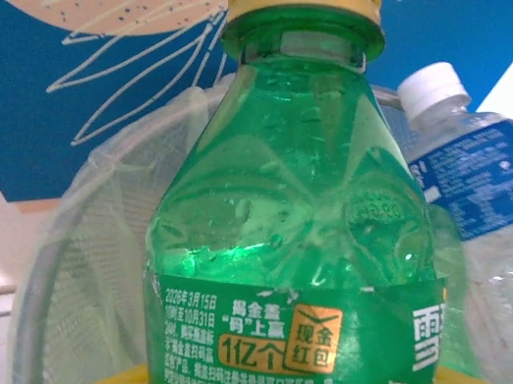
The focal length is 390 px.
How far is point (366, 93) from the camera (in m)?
0.081
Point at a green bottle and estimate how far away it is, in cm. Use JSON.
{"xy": [294, 292], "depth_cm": 5.0}
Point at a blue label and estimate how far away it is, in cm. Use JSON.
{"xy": [486, 177], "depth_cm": 16.8}
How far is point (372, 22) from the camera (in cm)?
7.8
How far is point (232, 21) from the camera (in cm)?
8.2
